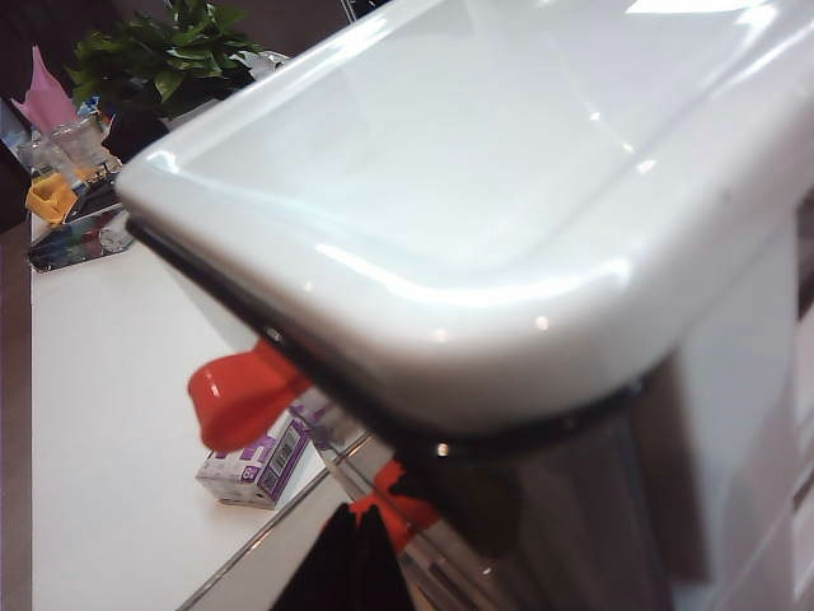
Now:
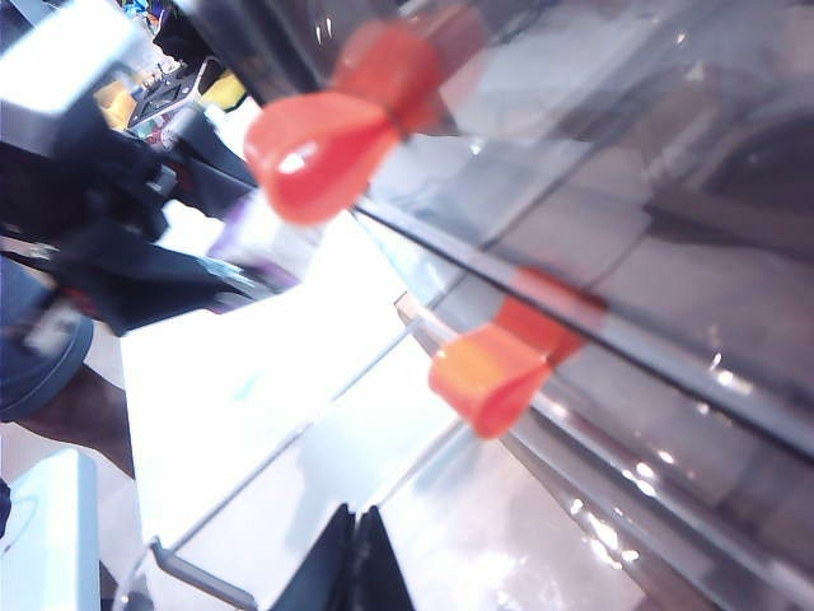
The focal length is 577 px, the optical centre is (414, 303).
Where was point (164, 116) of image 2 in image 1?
[104, 214]
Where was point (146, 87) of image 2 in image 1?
[89, 183]
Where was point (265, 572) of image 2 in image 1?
out of view
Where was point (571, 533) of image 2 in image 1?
out of view
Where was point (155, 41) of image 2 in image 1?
[104, 143]
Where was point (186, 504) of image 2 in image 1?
out of view
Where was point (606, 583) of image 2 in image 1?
out of view
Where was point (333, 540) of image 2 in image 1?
on the gripper
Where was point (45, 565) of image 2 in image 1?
out of view
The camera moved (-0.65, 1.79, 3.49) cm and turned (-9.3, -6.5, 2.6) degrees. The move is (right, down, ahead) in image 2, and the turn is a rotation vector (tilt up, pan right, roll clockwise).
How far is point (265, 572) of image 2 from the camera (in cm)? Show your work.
Same point in image 1: out of view, so can't triangulate
Estimated depth ≈ 30.7 cm
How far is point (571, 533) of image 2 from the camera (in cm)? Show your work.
Same point in image 1: out of view, so can't triangulate
Estimated depth ≈ 24.5 cm
